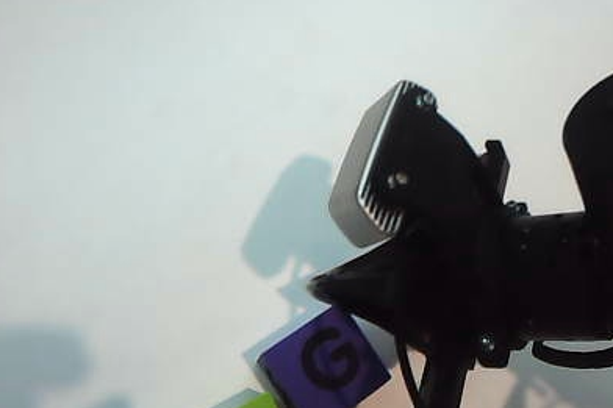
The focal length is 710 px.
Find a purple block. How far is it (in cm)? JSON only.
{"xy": [324, 366], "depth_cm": 37.1}
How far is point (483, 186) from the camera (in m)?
0.31
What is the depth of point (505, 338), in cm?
31.3
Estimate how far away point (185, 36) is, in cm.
45.5
